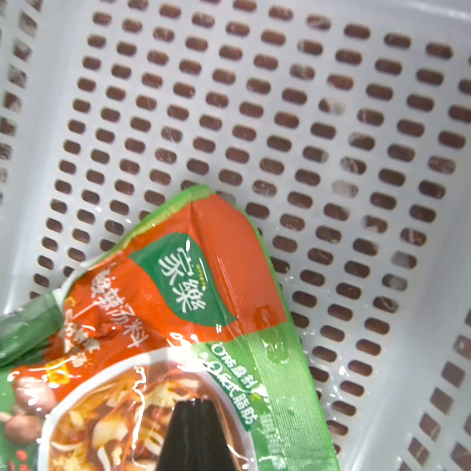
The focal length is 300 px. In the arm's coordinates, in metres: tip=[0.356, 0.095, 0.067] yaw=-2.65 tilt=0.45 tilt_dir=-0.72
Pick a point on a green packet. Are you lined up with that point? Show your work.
Green packet: at (164, 325)
Going straight down, the gripper lands at: (207, 380)
Offset right in the image: about -0.018 m
Offset up in the image: about 0.020 m
Image right, in the arm's axes = (cos(yaw), sin(yaw)) = (cos(-2.65), sin(-2.65)) = (-0.882, -0.472)
Image up, in the arm's axes = (-sin(yaw), cos(yaw)) = (0.472, -0.882)
Move = offset right * image right + offset up * image up = -0.018 * (-0.882, -0.472) + 0.020 * (0.472, -0.882) = (0.025, -0.009) m
Goal = tip + move = (0.356, 0.095) + (0.025, -0.009) = (0.381, 0.086) m
Distance to move = sqrt(0.025^2 + (-0.009)^2) = 0.027 m
Lined up (within 0.02 m)? 0.027 >= 0.02, so no
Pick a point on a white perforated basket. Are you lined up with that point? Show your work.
White perforated basket: at (406, 120)
Going straight down, the gripper lands at: (207, 380)
Offset right in the image: about 0.077 m
Offset up in the image: about 0.097 m
Image right, in the arm's axes = (cos(yaw), sin(yaw)) = (cos(-2.65), sin(-2.65)) = (-0.882, -0.472)
Image up, in the arm's axes = (-sin(yaw), cos(yaw)) = (0.472, -0.882)
Move = offset right * image right + offset up * image up = 0.077 * (-0.882, -0.472) + 0.097 * (0.472, -0.882) = (-0.022, -0.122) m
Goal = tip + move = (0.356, 0.095) + (-0.022, -0.122) = (0.334, -0.027) m
Distance to move = sqrt((-0.022)^2 + (-0.122)^2) = 0.124 m
Lined up (within 0.02 m)? 0.124 >= 0.02, so no
